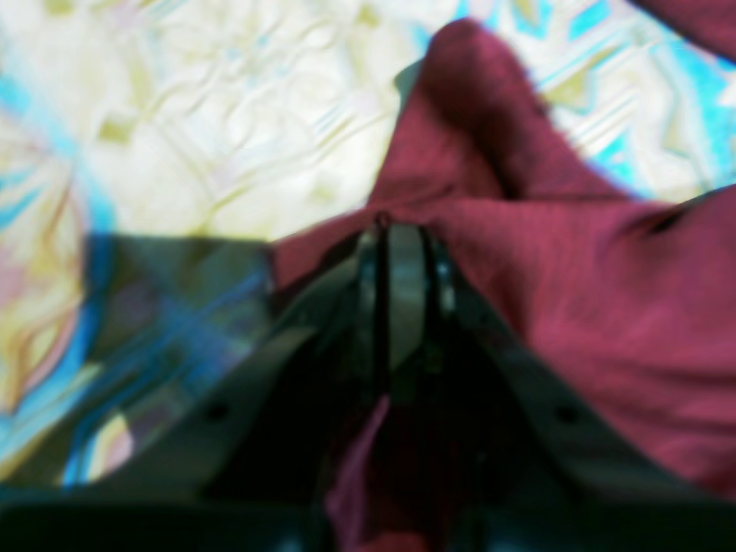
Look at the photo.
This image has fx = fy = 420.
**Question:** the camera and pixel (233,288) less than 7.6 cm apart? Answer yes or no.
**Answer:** no

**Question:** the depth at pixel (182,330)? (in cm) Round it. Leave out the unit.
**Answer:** 11

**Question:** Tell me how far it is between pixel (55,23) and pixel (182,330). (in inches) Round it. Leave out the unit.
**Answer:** 3

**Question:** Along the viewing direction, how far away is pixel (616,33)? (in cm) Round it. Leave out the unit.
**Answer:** 14

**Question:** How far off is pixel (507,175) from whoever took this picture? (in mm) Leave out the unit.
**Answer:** 127

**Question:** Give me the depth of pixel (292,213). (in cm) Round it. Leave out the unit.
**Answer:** 12

